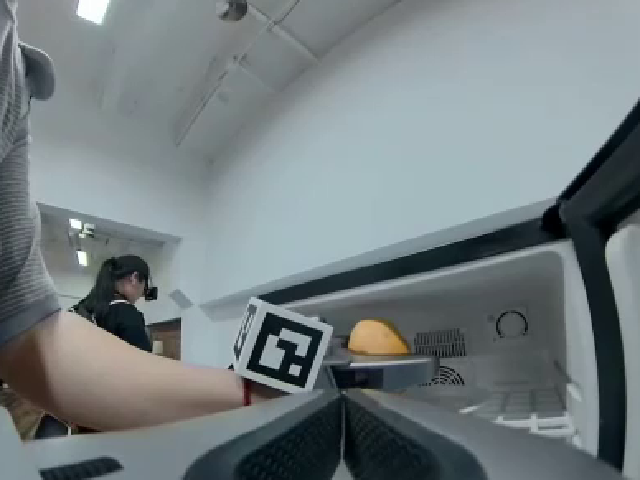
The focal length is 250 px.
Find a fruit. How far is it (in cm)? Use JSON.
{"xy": [378, 338], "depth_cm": 26.1}
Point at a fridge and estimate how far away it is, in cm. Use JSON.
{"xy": [515, 335], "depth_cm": 32.3}
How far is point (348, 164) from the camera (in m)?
1.173
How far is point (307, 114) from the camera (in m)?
1.480
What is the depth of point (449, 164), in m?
0.844
